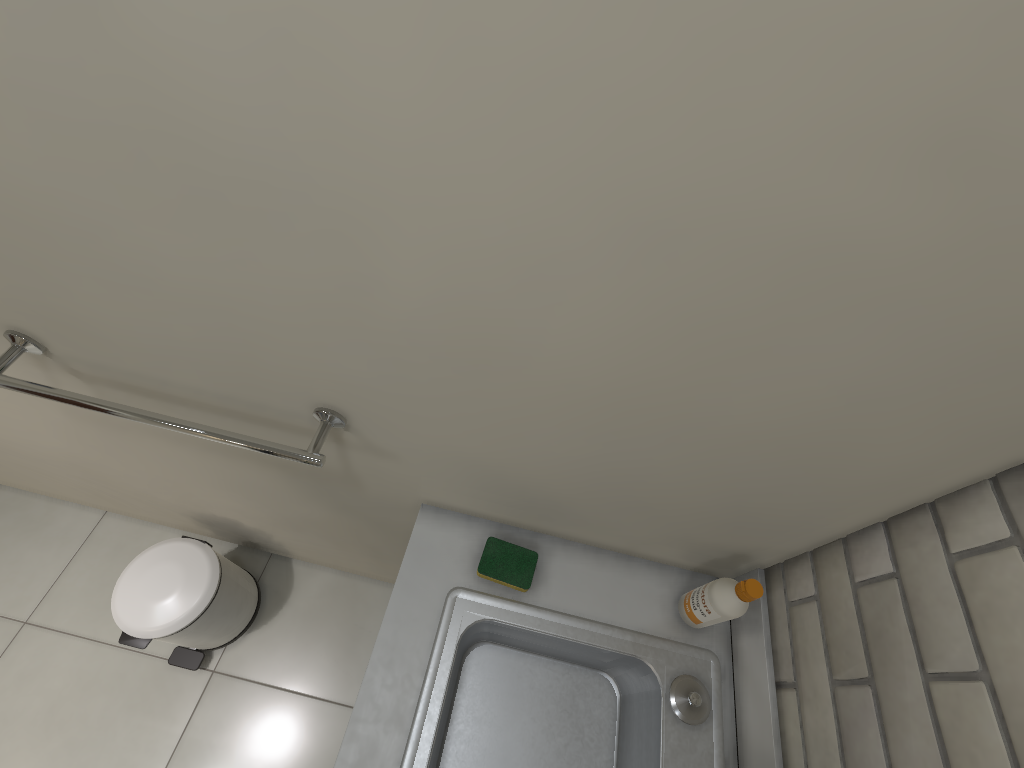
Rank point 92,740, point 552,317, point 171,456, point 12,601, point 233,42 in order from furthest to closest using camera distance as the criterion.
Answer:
1. point 12,601
2. point 92,740
3. point 171,456
4. point 552,317
5. point 233,42

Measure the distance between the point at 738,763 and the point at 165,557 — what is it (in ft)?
4.529

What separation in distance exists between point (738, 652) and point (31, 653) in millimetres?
1951

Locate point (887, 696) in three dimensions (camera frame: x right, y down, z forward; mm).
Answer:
(413, 344, 517)

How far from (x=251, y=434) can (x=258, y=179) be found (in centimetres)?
54.5

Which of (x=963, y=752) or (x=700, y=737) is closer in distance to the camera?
(x=963, y=752)

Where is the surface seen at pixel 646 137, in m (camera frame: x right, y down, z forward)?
(0.079, -0.145, 0.277)

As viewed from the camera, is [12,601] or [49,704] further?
[12,601]

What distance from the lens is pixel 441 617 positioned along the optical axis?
0.776 m

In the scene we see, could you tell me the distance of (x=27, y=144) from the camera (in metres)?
0.380

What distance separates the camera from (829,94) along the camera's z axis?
242mm

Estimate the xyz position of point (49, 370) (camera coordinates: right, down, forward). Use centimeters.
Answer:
(-73.2, -2.1, 74.4)

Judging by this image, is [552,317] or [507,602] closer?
[552,317]

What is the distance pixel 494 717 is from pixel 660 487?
56.3 centimetres

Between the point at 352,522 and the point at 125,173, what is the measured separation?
2.862 ft

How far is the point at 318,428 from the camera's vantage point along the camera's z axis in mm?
648

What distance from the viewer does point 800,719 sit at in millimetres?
636

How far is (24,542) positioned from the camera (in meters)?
1.565

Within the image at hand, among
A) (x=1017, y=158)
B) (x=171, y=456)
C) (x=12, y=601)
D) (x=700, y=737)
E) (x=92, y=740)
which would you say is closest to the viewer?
(x=1017, y=158)

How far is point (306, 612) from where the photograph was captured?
5.094 ft

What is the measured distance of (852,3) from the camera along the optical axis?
0.213m

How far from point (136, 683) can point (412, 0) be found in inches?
75.17

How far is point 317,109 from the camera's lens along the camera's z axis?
1.001 ft
